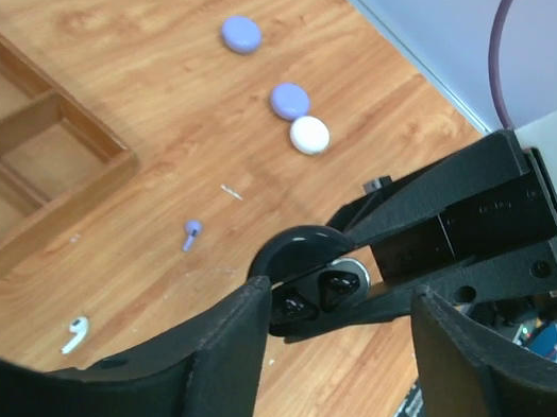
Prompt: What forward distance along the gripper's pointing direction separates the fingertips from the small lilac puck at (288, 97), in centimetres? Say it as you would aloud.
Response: Thirty-eight centimetres.

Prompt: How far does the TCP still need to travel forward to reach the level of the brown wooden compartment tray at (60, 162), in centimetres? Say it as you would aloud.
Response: Twenty-two centimetres.

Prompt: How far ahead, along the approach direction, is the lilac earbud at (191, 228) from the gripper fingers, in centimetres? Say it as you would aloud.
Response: Nineteen centimetres.

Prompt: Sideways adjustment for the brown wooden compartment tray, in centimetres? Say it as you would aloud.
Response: Left twenty-seven centimetres.

